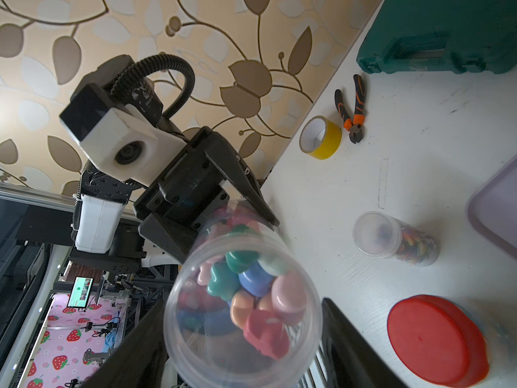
1. By how much should the gripper move forward to bring its tips level with the red lid at pixel (437, 340)?
around 58 mm
2. Along the approach axis only, how far from the fingertips to the lilac tray at pixel (495, 209)?
around 171 mm
3. If you want to line up with the lilac tray at pixel (495, 209), is it a left or a right move?
right
